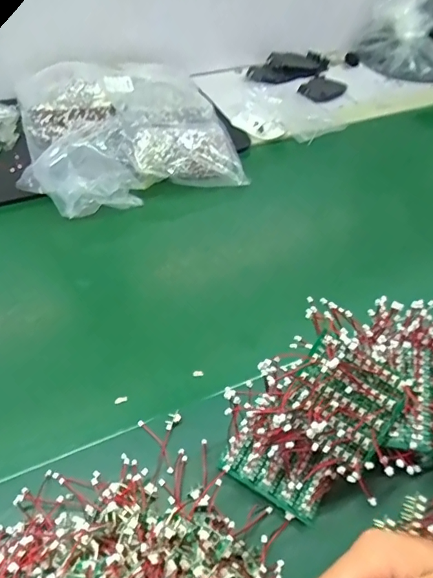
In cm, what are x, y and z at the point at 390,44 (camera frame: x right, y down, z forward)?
(37.6, -52.9, 99.4)

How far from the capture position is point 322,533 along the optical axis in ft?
1.208

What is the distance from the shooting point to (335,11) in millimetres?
1004

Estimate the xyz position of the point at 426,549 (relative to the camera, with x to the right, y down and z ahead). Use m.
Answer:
(0.110, 0.136, 0.239)

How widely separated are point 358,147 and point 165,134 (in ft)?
2.193

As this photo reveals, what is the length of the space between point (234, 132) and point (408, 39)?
481 mm

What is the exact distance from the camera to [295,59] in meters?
1.014

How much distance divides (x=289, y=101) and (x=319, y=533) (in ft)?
2.407

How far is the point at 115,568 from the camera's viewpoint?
11.62 inches

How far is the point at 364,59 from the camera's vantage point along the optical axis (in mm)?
1011

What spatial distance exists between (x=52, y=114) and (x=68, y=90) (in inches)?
1.92

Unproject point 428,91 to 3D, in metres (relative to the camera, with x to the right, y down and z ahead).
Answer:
(0.443, -0.413, 0.959)

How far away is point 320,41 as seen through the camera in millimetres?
1036

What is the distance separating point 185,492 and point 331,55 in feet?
3.219

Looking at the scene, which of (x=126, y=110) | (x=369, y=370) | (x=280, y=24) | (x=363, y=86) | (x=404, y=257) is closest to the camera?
(x=369, y=370)

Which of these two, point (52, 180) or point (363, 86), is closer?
point (52, 180)

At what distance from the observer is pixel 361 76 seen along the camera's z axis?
1.012m

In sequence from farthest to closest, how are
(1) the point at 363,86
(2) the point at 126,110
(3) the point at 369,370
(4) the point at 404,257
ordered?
(4) the point at 404,257
(1) the point at 363,86
(2) the point at 126,110
(3) the point at 369,370

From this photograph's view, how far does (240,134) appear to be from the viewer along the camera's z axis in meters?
0.806

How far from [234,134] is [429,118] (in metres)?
0.540

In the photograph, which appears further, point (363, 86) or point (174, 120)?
point (363, 86)

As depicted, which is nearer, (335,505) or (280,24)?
(335,505)

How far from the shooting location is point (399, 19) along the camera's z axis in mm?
1023
